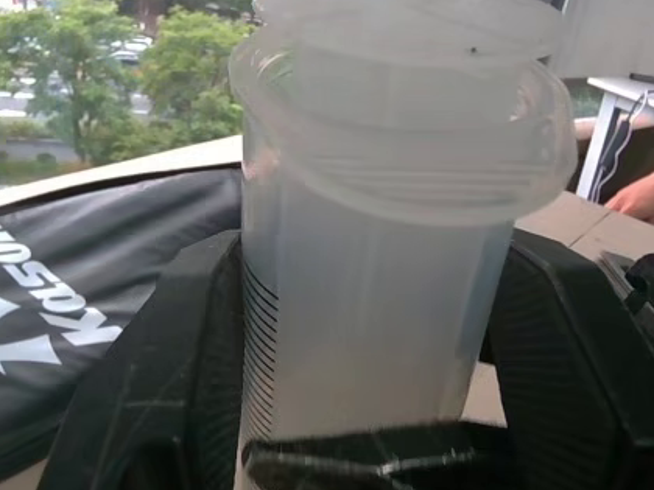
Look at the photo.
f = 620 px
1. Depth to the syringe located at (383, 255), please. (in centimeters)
I'd say 7.7 cm.
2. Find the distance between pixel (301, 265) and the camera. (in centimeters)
About 8.2 cm from the camera.
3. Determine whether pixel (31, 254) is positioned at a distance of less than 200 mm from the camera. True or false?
False
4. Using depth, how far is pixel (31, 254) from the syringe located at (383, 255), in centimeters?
Looks like 35.1 cm.
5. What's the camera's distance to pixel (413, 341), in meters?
Roughly 0.085 m.
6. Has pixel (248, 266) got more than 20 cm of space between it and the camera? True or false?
False
